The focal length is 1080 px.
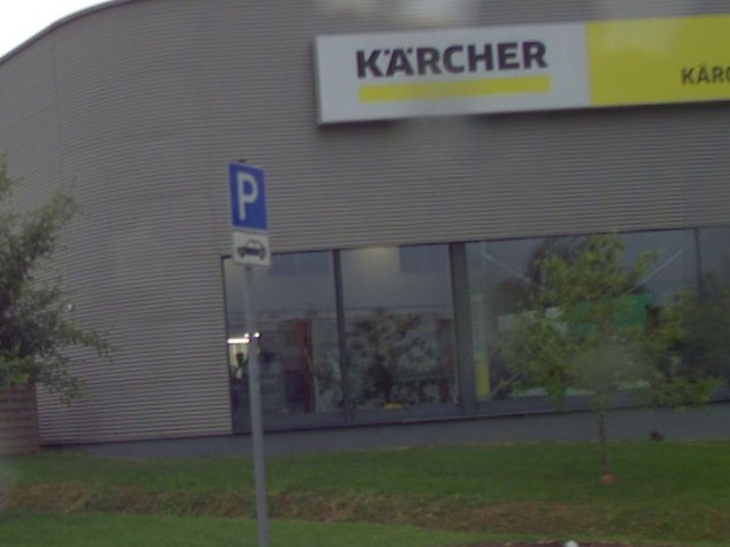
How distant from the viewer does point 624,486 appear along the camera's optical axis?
1563 centimetres

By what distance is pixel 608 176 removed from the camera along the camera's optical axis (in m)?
21.3

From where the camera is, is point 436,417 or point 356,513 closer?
point 356,513

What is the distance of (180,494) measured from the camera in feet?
49.5

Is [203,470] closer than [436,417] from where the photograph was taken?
Yes

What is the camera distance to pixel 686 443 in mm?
20063

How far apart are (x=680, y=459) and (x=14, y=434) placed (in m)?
10.9

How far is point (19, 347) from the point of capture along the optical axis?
473 inches

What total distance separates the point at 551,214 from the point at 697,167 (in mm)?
2790

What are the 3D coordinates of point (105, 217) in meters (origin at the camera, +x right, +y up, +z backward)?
(-4.55, 1.03, -19.13)

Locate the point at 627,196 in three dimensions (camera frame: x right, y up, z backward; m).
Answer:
(4.46, 1.25, -21.38)

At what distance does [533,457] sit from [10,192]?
949 centimetres

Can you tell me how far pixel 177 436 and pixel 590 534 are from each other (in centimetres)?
854

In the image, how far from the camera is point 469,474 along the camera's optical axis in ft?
53.3

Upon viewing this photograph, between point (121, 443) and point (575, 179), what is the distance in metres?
9.29

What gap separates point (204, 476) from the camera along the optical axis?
16.1 m

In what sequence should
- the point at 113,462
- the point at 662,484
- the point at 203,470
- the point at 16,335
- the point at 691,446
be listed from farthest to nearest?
the point at 691,446 > the point at 113,462 > the point at 203,470 > the point at 662,484 > the point at 16,335

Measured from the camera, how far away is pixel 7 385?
12.1 metres

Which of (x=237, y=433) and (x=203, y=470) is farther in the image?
(x=237, y=433)

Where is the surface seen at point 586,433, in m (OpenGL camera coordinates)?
(3.76, -2.80, -20.60)

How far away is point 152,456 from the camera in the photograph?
18583 mm

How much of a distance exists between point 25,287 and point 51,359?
77.7 inches

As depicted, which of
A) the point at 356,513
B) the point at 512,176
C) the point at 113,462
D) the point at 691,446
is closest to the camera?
the point at 356,513
